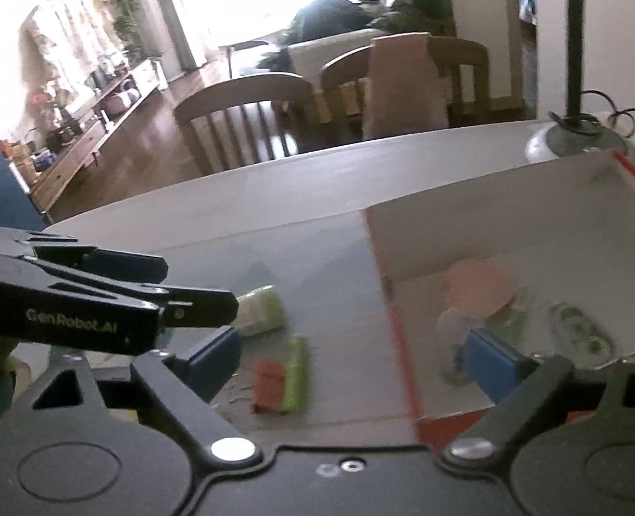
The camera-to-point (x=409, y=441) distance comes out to 0.293 metres.
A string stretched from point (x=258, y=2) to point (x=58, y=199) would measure 2.873 metres.
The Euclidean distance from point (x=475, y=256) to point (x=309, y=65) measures 1.561 metres.
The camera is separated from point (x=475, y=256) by 0.393 metres.
